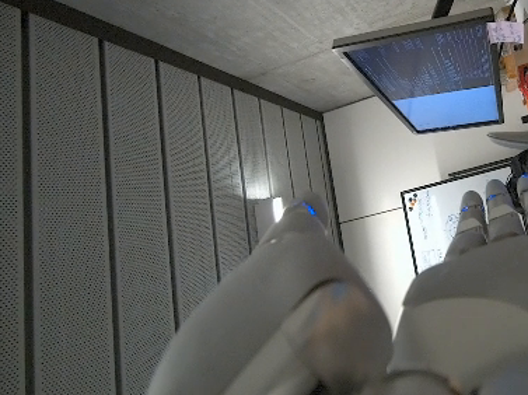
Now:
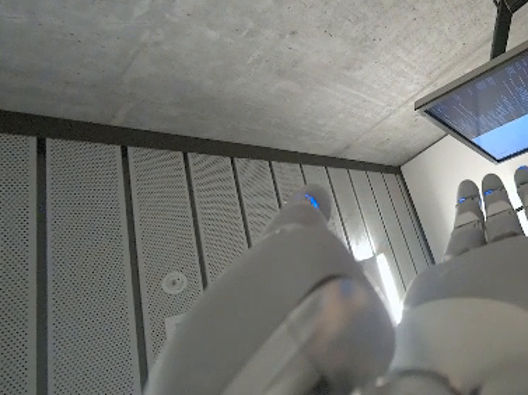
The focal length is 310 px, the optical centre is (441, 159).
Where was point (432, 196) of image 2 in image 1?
[351, 154]
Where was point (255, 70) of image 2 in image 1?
out of view
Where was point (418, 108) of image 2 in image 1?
[336, 47]
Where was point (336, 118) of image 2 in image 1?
[254, 36]
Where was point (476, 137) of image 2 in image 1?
[398, 100]
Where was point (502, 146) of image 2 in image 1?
[423, 117]
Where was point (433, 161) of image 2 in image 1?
[359, 117]
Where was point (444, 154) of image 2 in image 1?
[371, 112]
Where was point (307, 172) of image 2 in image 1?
[206, 89]
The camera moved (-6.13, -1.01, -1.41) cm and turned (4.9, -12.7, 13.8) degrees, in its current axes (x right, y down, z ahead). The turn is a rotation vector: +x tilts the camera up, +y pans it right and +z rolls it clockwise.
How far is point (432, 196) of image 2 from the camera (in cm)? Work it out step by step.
Match in image 1: (351, 154)
Lens distortion: small
Without the rotation = (351, 154) rotated by (-4.9, 12.7, -13.8) degrees = (426, 193)
Disparity in x = 426 - 432 = -6 px, too small to triangulate
Depth by eye ≈ 263.8 cm
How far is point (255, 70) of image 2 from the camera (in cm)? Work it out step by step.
Match in image 1: out of view, so can't triangulate
Depth by eye ≈ 127.0 cm
